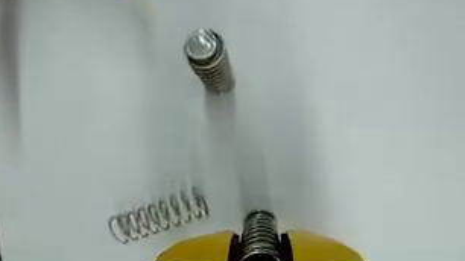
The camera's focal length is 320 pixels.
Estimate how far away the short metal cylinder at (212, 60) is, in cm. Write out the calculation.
True size ≈ 1.4 cm
Edge pixels: (191, 68), (227, 56)
Size in the image = √((227 − 191)² + (68 − 56)²) = 38 px
Depth = focal length × true size / size in the image = 320 × 1.4 / 38 = 11.8 cm
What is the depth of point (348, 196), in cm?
15.3
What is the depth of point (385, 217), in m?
0.150
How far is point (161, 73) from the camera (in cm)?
16.6
